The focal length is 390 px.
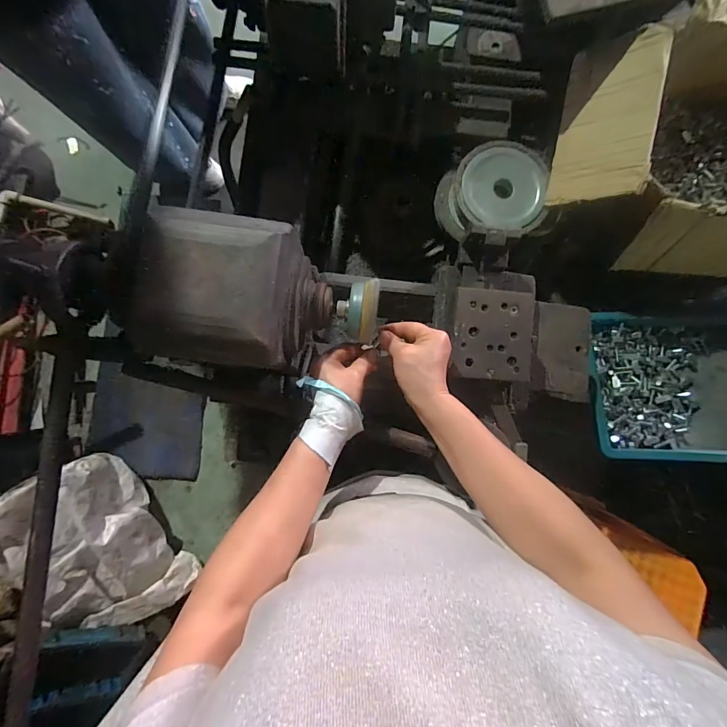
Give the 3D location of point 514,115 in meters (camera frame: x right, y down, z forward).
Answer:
(0.279, -0.456, 0.684)

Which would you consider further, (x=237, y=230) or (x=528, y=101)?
(x=528, y=101)

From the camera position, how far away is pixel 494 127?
64.2 cm

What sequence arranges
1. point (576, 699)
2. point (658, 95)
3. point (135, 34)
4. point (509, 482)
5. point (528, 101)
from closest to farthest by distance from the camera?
point (576, 699) → point (509, 482) → point (658, 95) → point (528, 101) → point (135, 34)

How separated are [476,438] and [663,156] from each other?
67.4cm

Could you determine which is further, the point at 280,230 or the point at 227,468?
the point at 227,468

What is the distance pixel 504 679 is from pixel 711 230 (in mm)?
656

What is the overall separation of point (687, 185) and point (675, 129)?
10.0 cm

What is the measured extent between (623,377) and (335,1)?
71.7 centimetres

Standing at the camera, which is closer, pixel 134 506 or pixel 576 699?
pixel 576 699

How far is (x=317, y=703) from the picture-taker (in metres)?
0.17

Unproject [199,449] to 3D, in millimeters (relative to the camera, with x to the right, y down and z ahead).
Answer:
(-554, 288, 1334)

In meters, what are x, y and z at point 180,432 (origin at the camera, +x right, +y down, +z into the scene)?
(-0.621, 0.231, 1.338)

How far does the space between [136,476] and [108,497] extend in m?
0.14

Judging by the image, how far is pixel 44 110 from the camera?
4.276 ft

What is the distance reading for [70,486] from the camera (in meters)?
1.03

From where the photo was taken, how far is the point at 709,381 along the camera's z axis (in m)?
0.67

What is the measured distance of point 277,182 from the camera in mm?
681

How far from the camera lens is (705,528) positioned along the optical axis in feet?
3.75

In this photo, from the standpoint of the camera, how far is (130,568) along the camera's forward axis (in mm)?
1122

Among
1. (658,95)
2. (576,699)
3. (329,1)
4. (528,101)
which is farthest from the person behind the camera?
(528,101)

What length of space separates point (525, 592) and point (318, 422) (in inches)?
9.75

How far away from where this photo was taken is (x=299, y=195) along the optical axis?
26.37 inches
